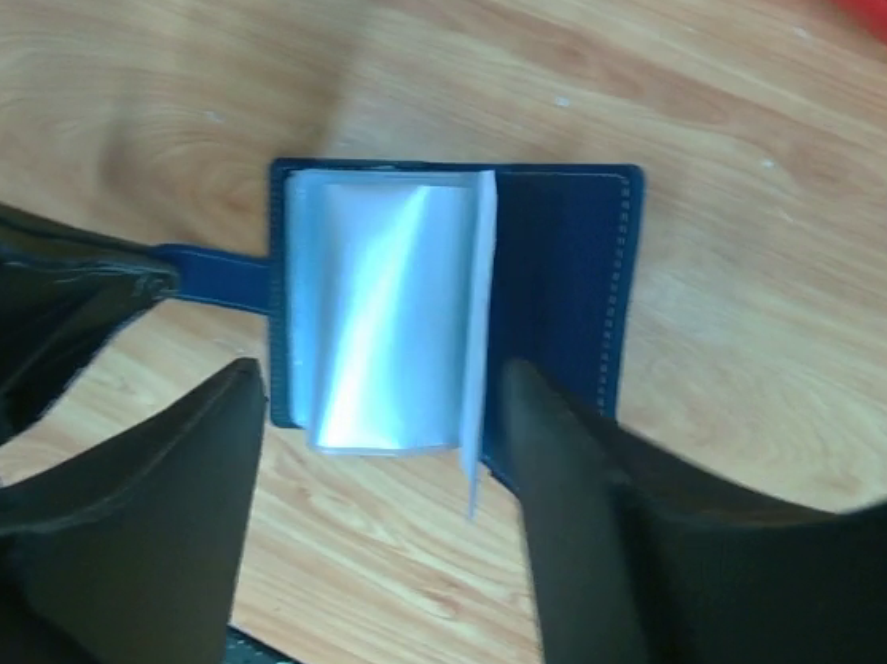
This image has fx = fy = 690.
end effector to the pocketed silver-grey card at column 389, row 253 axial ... 7.6 cm.
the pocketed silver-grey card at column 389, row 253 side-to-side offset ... Right 0.7 cm.
